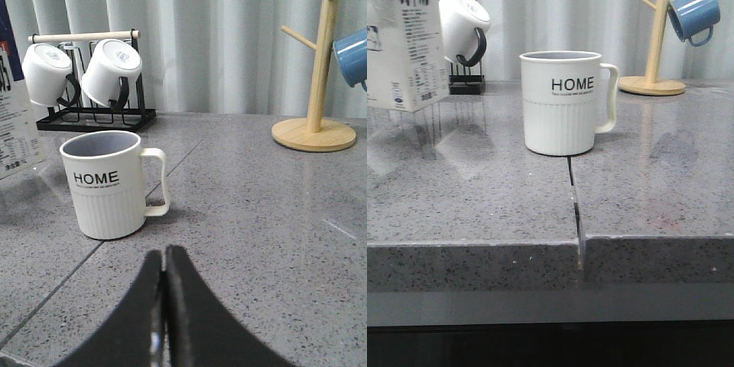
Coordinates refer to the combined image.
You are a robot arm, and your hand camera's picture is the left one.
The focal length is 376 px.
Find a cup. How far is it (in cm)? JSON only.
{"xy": [107, 187], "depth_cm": 36.8}
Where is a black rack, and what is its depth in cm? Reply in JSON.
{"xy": [93, 118], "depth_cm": 79.4}
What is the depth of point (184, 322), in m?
0.075
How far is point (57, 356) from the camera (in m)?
0.272
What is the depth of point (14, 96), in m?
0.429
